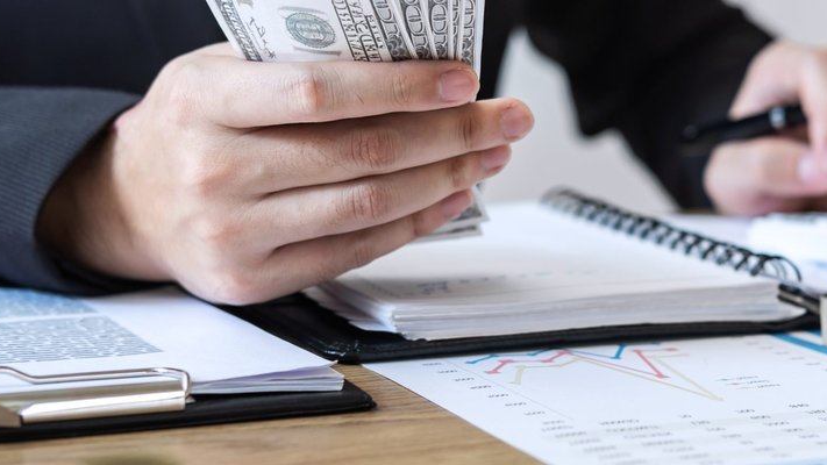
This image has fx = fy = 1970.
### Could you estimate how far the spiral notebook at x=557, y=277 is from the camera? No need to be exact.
65 cm

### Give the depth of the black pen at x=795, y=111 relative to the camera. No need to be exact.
89 cm

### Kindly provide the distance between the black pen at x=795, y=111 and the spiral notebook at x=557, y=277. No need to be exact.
28 cm

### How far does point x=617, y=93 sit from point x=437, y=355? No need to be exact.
53 cm

